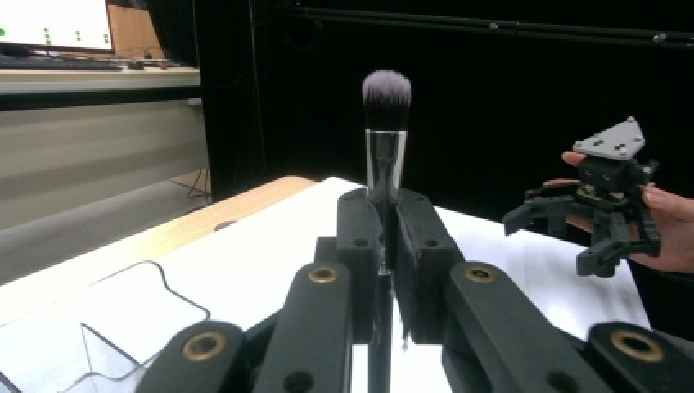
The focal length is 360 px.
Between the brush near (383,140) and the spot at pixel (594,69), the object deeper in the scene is the spot at pixel (594,69).
